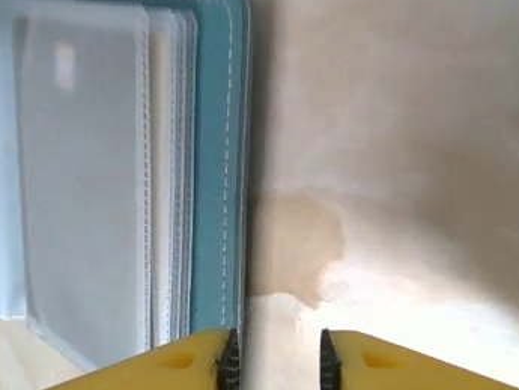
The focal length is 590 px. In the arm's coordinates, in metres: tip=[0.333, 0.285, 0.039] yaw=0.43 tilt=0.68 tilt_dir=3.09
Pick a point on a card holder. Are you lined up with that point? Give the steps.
Card holder: pixel (220, 158)
Going straight down, the gripper lands at: (369, 292)
Gap right in the picture ≈ -0.029 m
Gap up in the picture ≈ 0.026 m
Picture right, in the arm's axes = (cos(yaw), sin(yaw)) = (cos(0.43), sin(0.43)) = (0.909, 0.417)
Picture up, in the arm's axes = (-sin(yaw), cos(yaw)) = (-0.417, 0.909)
Move = gap right * picture right + gap up * picture up = -0.029 * (0.909, 0.417) + 0.026 * (-0.417, 0.909) = (-0.037, 0.012) m
Goal = tip + move = (0.333, 0.285) + (-0.037, 0.012) = (0.296, 0.297) m
Length of the move = sqrt((-0.037)^2 + 0.012^2) = 0.039 m
Lined up (within 0.02 m)? 0.039 >= 0.02, so no
